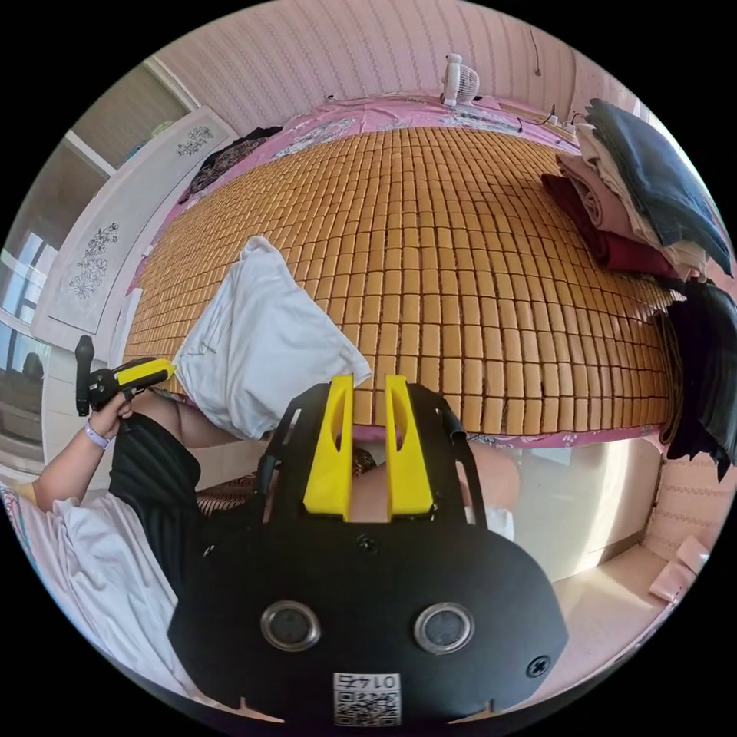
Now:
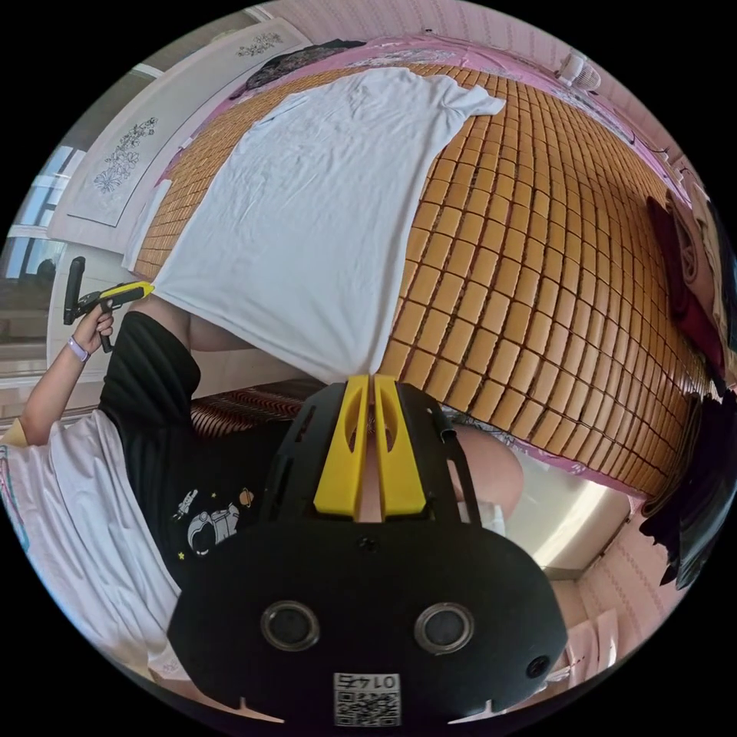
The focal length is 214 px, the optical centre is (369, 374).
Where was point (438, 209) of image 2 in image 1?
[364, 277]
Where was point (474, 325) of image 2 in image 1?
[417, 356]
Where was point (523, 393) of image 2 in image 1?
[479, 394]
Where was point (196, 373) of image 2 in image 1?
[196, 465]
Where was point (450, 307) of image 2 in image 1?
[393, 349]
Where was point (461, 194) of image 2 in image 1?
[378, 258]
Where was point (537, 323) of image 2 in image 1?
[470, 335]
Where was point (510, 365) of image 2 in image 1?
[458, 377]
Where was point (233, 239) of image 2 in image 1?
[210, 339]
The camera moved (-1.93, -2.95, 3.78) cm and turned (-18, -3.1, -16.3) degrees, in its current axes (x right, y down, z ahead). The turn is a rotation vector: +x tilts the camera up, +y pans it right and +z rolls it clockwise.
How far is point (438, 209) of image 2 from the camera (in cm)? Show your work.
Same point in image 1: (364, 277)
Lens distortion: too large to triangulate
Depth ≈ 19.5 cm
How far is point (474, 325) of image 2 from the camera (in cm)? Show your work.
Same point in image 1: (417, 356)
Lens distortion: too large to triangulate
Depth ≈ 19.5 cm
